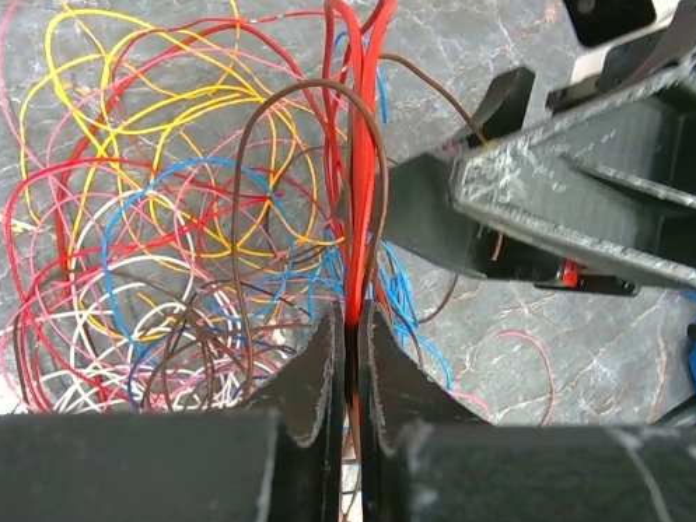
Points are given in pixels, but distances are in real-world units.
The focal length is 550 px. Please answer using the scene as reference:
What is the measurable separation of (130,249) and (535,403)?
1.021 feet

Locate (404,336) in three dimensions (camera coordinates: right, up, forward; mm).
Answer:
(39, -53, 387)

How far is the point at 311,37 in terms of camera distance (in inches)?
15.29

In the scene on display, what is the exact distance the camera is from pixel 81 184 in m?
0.321

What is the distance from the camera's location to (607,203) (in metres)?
0.160

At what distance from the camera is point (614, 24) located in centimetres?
24.0

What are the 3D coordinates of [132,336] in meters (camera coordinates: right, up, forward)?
(-0.124, -0.043, 0.318)

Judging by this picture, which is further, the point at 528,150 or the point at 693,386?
the point at 693,386

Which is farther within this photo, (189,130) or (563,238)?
(189,130)

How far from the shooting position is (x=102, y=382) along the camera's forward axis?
1.016 feet

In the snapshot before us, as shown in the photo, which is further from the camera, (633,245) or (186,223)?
(186,223)

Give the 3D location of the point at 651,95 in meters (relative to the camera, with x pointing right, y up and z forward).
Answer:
(0.095, 0.051, 0.166)

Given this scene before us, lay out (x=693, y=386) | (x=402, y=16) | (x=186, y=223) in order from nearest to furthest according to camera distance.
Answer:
(x=186, y=223)
(x=402, y=16)
(x=693, y=386)

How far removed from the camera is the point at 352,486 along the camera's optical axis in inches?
3.93

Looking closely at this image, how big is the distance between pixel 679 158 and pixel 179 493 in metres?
0.186

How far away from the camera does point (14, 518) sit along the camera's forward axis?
0.101 ft

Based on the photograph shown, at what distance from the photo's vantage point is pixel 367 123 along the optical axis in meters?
0.125

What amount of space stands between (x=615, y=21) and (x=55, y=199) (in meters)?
0.306

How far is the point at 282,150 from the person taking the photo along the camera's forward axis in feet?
1.212

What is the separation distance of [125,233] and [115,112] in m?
0.075

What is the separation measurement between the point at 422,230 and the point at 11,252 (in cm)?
23.1

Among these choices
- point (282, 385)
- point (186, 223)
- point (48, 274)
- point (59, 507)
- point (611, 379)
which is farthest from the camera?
point (611, 379)

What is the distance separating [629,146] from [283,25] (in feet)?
0.936
